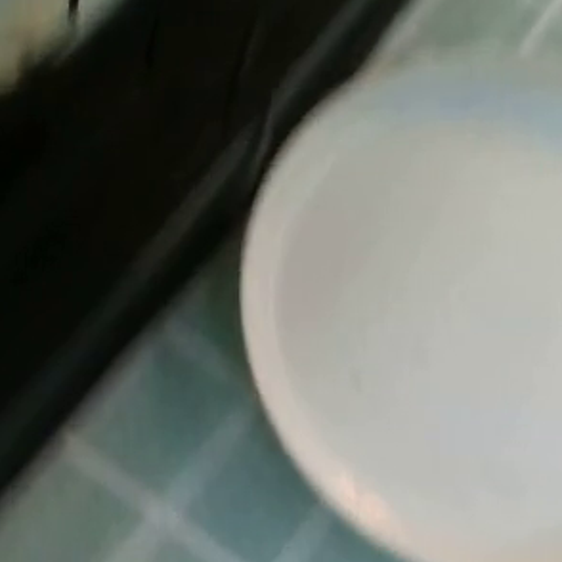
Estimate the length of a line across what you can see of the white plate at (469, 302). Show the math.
True size ≈ 18.4 cm
Opposite edges: (406, 560), (542, 68)
Size in the image = √((542 − 406)² + (560 − 68)²) = 510 px
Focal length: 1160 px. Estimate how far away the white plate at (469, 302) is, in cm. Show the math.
Depth = focal length × true size ÷ size in the image = 1160 × 18.4 ÷ 510 = 41.9 cm
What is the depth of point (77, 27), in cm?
41.3
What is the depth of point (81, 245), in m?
0.391
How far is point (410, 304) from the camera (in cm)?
40.4
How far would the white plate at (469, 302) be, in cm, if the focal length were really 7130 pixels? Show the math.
Depth = focal length × true size ÷ size in the image = 7130 × 18.4 ÷ 510 = 257.2 cm
